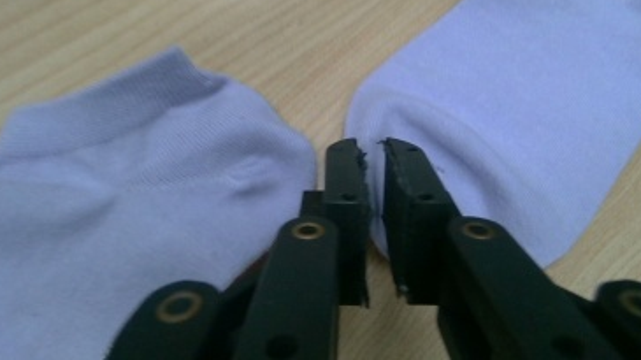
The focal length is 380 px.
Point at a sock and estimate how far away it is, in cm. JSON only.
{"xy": [529, 90], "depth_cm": 12.3}
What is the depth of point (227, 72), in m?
0.135
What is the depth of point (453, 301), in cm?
7.0
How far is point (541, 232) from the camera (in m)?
0.097
